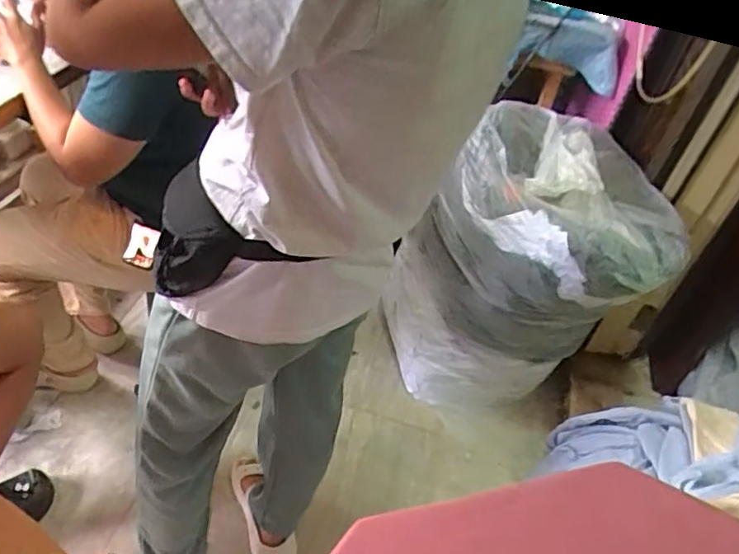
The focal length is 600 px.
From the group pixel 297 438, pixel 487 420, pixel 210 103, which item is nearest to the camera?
pixel 210 103

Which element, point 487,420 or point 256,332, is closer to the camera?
point 256,332

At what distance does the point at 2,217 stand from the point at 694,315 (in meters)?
1.629

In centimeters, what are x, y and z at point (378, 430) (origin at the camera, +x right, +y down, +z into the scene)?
(2.1, 37.3, 146.8)

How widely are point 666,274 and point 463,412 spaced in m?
0.611

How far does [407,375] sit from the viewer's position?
1601 mm

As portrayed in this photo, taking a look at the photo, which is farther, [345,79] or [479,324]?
[479,324]

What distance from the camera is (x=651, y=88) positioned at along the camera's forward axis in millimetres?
1495

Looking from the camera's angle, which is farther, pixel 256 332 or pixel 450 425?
pixel 450 425

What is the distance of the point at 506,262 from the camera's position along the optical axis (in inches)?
51.27

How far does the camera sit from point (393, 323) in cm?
160.7

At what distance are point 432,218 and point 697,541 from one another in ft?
3.824

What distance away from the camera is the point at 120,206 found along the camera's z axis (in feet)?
3.518

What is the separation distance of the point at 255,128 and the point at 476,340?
102.8 centimetres

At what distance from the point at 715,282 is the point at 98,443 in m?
1.512

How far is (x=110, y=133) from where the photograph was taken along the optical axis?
882 millimetres

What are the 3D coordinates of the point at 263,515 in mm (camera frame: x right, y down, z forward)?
(-203, 457, 1142)

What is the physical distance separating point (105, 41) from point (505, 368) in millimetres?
1265

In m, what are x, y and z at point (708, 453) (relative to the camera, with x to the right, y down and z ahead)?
(0.368, 0.193, 0.690)

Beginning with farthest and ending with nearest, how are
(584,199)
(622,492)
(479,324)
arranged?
(479,324)
(584,199)
(622,492)

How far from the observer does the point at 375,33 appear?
17.20 inches

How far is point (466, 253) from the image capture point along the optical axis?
1.441 meters

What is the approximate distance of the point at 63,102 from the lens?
3.059ft
